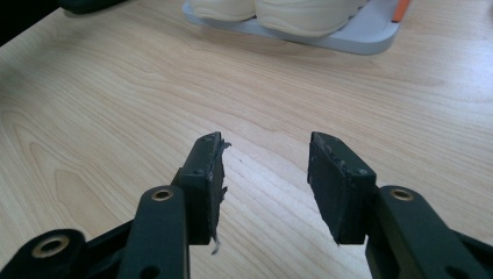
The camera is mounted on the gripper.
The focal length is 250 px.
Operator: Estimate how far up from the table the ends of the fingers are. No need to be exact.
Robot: 6 cm
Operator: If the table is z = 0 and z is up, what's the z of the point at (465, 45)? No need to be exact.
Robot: 0 cm
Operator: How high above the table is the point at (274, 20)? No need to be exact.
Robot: 3 cm
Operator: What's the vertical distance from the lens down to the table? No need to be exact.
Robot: 16 cm
